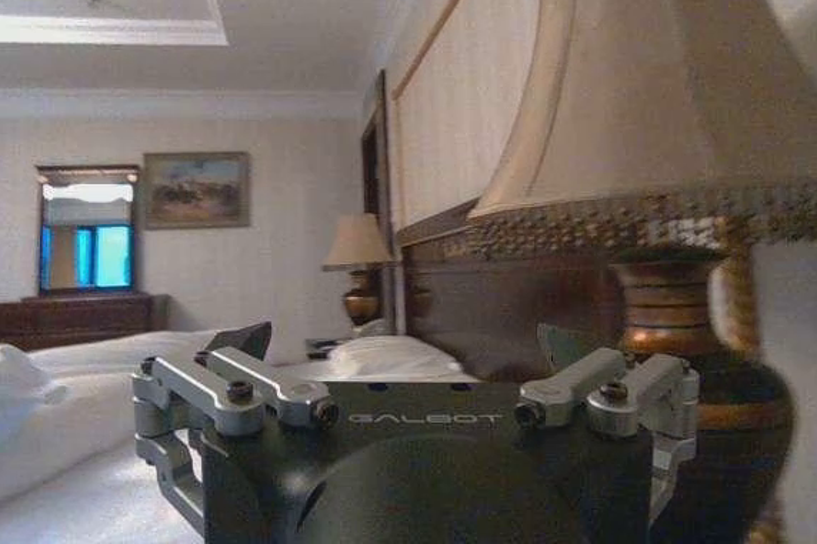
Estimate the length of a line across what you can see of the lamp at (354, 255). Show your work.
Physical size ≈ 56.5 cm
Edges: (339, 219), (378, 309)
Size in the image = √((378 − 339)² + (309 − 219)²) = 98 px
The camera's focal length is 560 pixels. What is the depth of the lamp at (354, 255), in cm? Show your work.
Depth = focal length × physical size / size in the image = 560 × 56.5 / 98 = 322.9 cm
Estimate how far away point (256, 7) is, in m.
3.164
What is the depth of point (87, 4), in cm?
323.0
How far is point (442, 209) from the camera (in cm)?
227.4
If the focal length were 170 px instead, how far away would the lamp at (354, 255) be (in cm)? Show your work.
Depth = focal length × physical size / size in the image = 170 × 56.5 / 98 = 98.0 cm
